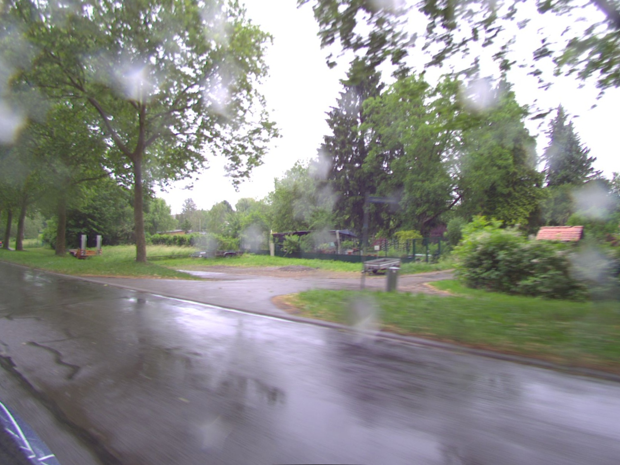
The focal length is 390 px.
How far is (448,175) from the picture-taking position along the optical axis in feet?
115

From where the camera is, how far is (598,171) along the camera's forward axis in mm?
48414

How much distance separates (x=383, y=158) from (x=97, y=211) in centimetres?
3985

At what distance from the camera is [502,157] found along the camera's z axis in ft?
105

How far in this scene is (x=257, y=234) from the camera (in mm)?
48813

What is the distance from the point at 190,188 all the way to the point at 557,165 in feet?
167

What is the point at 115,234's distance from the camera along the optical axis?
55.6 metres

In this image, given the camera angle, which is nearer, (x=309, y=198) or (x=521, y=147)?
(x=521, y=147)

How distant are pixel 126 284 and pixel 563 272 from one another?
14406mm

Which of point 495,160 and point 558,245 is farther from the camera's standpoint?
point 495,160

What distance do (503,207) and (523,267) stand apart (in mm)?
22028

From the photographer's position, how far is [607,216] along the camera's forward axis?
84.0 ft

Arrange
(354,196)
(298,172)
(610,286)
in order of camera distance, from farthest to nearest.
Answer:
(298,172), (354,196), (610,286)

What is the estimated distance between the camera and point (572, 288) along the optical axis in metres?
12.8

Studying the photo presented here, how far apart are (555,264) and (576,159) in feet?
150

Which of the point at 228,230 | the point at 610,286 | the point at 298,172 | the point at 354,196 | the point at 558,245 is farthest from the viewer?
the point at 298,172

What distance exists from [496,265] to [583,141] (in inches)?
1848

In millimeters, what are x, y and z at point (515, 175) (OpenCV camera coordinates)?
(18357, -4923, 34002)

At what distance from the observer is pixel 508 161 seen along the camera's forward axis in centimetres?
3162

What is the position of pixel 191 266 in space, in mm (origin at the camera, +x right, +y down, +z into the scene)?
(-9350, 2608, 30916)

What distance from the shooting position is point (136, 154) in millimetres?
19450

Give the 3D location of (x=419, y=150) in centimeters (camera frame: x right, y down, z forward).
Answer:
(1027, -749, 3590)

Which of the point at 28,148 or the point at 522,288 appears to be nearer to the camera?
the point at 522,288
